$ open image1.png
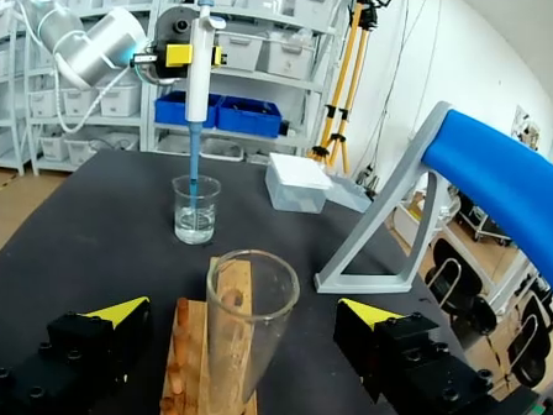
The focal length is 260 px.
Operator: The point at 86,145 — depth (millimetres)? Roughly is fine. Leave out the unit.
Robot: 1534
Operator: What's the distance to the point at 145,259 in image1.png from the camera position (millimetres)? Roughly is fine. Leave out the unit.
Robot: 309
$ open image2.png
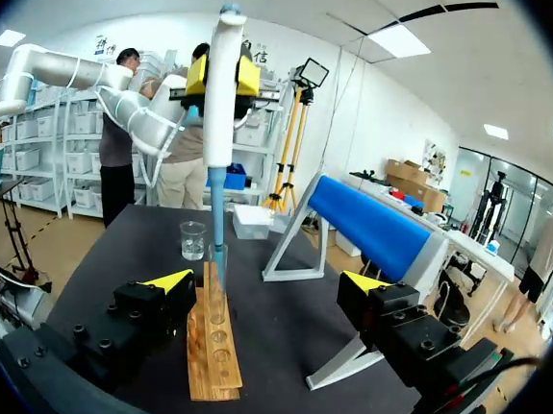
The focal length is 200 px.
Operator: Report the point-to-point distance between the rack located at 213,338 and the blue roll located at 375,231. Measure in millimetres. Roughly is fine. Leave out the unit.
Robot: 254
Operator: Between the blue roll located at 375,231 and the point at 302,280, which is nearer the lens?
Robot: blue roll located at 375,231
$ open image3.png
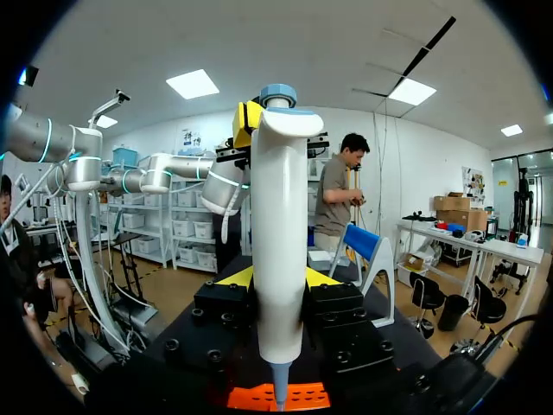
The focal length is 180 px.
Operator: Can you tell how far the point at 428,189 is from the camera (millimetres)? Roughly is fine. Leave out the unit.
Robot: 2570
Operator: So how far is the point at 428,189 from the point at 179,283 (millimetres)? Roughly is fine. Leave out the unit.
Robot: 4337
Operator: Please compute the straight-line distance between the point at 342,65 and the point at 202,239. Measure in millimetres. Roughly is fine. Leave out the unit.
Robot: 2810
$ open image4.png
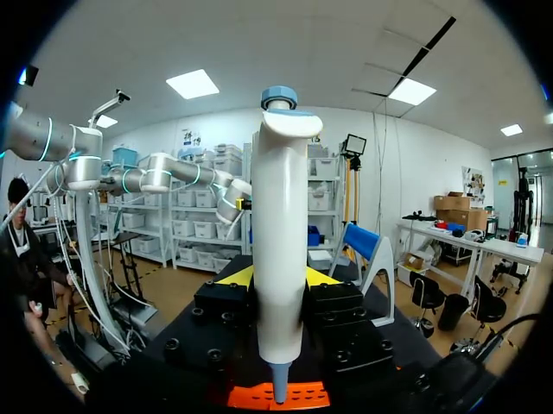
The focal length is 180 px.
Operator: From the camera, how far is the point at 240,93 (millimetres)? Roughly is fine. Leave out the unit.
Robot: 2309
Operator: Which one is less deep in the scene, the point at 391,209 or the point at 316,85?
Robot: point at 316,85
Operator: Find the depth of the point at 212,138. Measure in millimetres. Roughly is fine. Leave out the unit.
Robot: 2794
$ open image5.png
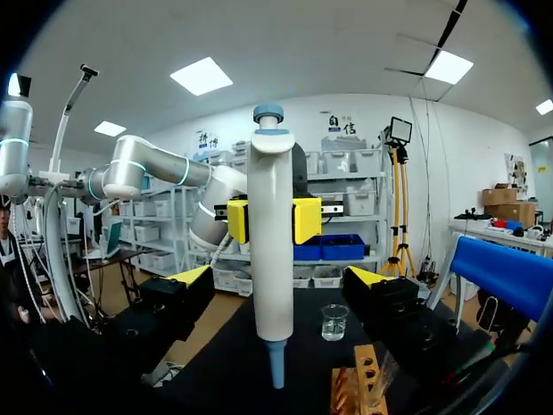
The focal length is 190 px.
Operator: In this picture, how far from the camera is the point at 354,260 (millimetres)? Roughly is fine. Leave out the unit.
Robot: 1645
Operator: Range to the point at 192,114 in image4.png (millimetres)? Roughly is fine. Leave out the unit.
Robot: 2784
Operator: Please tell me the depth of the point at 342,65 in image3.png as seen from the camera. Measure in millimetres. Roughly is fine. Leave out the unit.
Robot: 1569
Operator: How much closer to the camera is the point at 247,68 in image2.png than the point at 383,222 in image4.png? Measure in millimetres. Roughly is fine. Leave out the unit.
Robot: 2499
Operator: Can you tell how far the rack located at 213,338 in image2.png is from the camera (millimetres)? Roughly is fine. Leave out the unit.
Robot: 212
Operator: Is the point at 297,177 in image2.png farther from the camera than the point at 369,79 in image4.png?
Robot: Yes
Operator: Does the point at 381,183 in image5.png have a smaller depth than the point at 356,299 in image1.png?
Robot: No
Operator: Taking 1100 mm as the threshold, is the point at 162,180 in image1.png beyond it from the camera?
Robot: No
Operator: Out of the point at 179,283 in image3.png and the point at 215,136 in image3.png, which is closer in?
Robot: point at 179,283 in image3.png
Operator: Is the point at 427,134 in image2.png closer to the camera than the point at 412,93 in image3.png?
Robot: No
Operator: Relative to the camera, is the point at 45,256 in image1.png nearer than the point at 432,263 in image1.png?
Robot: Yes
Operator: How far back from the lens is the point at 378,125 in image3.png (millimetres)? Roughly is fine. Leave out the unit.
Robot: 2609
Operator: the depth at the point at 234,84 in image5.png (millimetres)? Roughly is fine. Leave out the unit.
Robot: 2001
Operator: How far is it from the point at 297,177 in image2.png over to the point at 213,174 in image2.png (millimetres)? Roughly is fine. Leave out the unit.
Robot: 2548
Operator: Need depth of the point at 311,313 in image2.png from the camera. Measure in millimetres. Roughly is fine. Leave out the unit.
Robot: 386
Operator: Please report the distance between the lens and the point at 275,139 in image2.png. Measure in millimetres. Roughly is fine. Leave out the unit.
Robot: 2165
